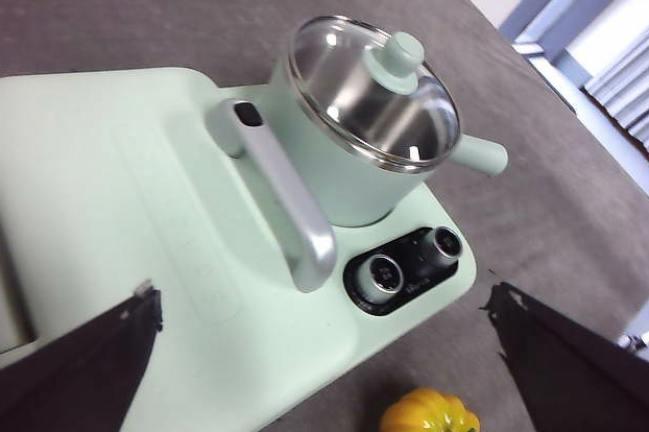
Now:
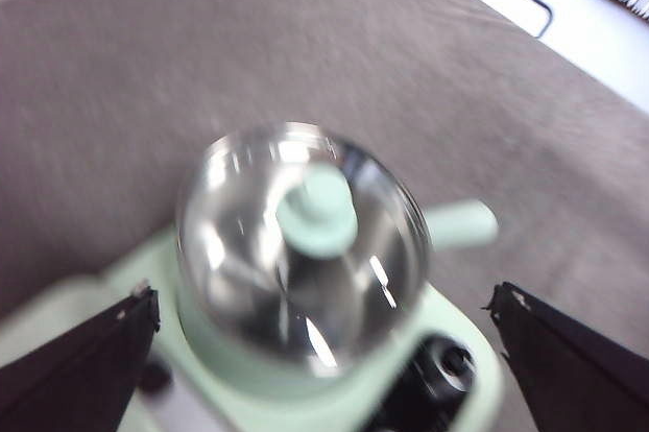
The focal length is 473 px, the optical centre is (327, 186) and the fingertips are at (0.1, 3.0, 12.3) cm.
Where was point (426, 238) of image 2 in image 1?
[457, 128]
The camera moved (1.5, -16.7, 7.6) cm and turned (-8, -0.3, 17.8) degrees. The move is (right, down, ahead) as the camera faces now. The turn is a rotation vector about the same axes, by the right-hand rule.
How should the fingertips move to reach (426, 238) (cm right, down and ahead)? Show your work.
In image 1: (457, 128)
Lens distortion: small
Corrected for the turn = (457, 128) rotated by (8, 0.3, -17.8) degrees = (429, 21)
Shift in y = 21 - 238 = -217 px
Pixels from centre = 21 - 186 = -165 px
Depth = (focal length * move down - pixels from centre * move ahead) / shift = (473 * (-16.7) - (-165) * 7.6) / (-217) = (-7899.1 - (-1254)) / (-217) = -6645.1 / (-217) = 30.6 cm
Right of the camera = (x - centre x) * depth / focal length = (426 - 327) * 30.6 / 473 = 6.4 cm
Down from the camera = (y - centre y) * depth / focal length = (238 - 186) * 30.6 / 473 = 3.4 cm
From the fingertips = (right, down, depth) - fingertips = (6.4, 3.4, 30.6) - (0.1, 3.0, 12.3) = (6.3, 0.4, 18.3) cm
Between the fingers? no
